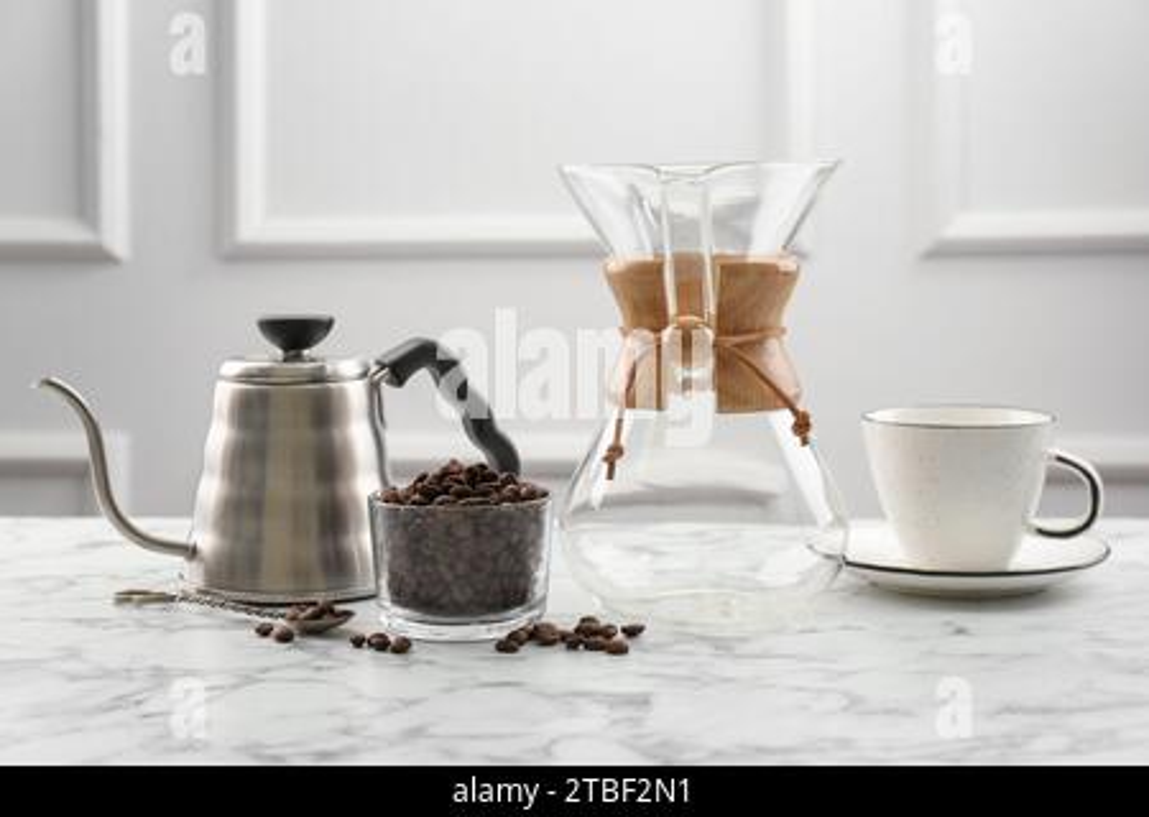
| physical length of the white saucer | 0.14 meters |
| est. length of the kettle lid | 0.08 meters |
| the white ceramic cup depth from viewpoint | 1.30 meters |
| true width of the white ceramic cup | 0.12 meters |
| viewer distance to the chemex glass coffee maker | 1.24 meters |
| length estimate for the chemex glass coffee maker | 0.24 meters |
